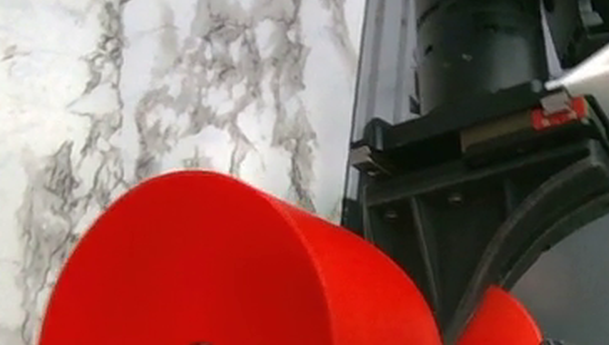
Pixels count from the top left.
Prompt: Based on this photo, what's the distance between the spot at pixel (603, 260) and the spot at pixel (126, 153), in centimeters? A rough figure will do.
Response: The segment joining the spot at pixel (603, 260) and the spot at pixel (126, 153) has a length of 52cm.

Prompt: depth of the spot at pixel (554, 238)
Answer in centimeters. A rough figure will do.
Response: The distance between the lens and the spot at pixel (554, 238) is 29cm.

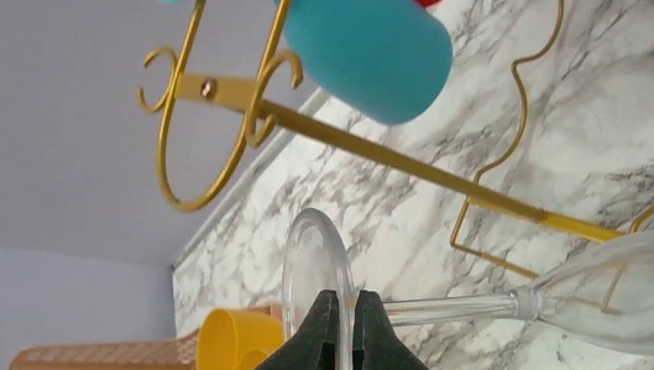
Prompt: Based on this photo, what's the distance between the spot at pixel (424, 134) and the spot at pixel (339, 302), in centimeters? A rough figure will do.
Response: The segment joining the spot at pixel (424, 134) and the spot at pixel (339, 302) has a length of 50cm.

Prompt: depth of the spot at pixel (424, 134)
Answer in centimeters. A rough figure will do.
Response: The distance between the lens and the spot at pixel (424, 134) is 61cm.

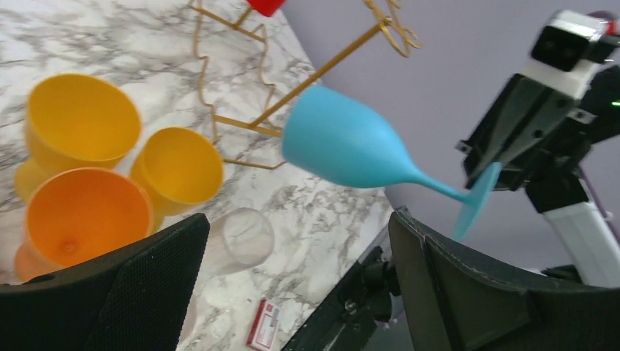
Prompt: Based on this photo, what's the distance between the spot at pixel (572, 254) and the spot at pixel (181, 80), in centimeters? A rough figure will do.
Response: The segment joining the spot at pixel (572, 254) and the spot at pixel (181, 80) has a length of 66cm.

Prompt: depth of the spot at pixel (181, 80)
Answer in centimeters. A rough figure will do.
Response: The distance between the lens and the spot at pixel (181, 80) is 56cm.

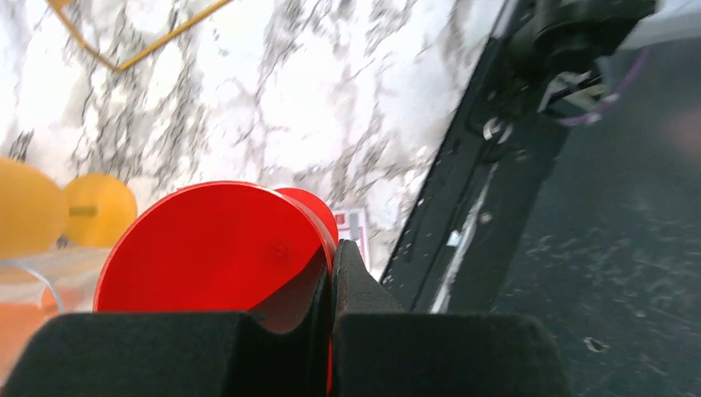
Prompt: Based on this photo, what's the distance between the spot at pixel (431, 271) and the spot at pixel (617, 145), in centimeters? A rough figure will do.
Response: The segment joining the spot at pixel (431, 271) and the spot at pixel (617, 145) has a length of 27cm.

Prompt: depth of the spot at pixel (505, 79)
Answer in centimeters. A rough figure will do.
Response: The distance between the lens and the spot at pixel (505, 79) is 40cm.

